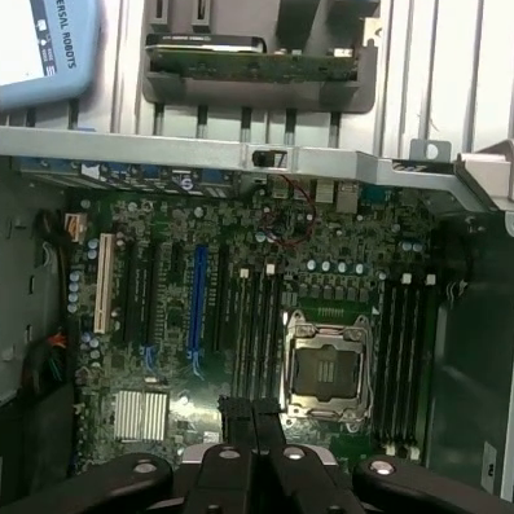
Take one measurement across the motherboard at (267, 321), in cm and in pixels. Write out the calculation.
Physical span ≈ 31.5 cm
Edge pixels: (73, 322), (433, 321)
Apparent span = sqrt((433 - 73)^2 + (322 - 321)^2) = 360 px
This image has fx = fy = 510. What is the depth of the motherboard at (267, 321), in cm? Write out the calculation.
Distance = focal length * physical span / apparent span = 510 * 31.5 / 360 = 44.6 cm
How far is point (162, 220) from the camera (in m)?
0.450
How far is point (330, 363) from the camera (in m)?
0.444
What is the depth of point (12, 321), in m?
0.367
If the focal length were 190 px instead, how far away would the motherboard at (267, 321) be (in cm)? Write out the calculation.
Distance = focal length * physical span / apparent span = 190 * 31.5 / 360 = 16.6 cm
